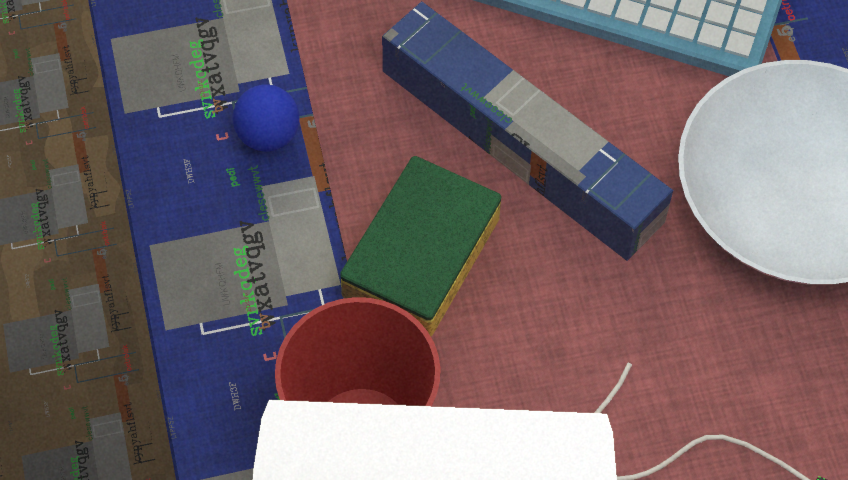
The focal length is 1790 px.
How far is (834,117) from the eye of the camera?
3.794ft

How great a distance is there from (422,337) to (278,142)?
204mm

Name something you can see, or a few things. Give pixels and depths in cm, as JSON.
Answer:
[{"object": "box", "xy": [526, 130], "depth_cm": 112.2}]

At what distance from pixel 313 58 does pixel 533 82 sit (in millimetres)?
147

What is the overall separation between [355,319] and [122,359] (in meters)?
1.062

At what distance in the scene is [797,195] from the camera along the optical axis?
114.6 cm

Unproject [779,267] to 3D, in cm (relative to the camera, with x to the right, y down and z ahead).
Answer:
(22.0, 1.7, 110.9)

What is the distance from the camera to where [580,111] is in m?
1.179

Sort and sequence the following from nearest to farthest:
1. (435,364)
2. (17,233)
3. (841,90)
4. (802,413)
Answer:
(435,364) → (802,413) → (841,90) → (17,233)

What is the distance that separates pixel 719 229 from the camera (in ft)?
3.658

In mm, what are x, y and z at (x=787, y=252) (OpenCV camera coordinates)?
(228, 8, 1125)

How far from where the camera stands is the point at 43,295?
6.798 feet

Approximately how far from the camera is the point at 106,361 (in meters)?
2.033

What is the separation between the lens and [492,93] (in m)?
1.135

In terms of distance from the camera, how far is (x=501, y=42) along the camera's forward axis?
120.5 cm

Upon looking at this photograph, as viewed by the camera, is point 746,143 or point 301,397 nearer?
point 301,397

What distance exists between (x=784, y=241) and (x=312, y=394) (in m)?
0.315
